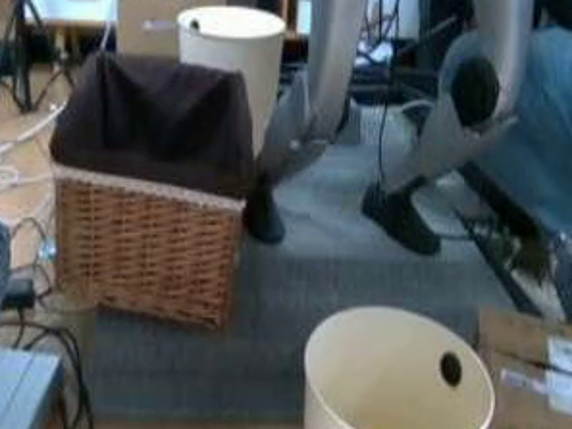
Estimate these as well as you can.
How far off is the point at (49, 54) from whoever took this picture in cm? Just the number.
242.4
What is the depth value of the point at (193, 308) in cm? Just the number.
105.0
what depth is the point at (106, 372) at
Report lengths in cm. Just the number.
100.9
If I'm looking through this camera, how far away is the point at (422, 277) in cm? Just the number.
127.8
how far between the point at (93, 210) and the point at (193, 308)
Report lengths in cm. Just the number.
21.1
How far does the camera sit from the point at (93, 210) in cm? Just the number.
97.2
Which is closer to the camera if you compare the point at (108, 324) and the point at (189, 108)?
point at (108, 324)
